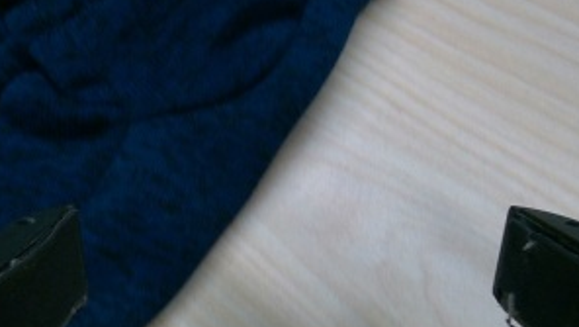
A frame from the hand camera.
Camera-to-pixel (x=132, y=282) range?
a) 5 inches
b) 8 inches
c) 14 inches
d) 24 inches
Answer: a) 5 inches
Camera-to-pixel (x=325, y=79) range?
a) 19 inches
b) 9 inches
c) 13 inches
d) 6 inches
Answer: d) 6 inches
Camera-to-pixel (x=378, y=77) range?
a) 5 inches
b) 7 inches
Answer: b) 7 inches
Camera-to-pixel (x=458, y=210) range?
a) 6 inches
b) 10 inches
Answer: a) 6 inches
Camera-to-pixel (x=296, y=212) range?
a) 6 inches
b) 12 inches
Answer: a) 6 inches
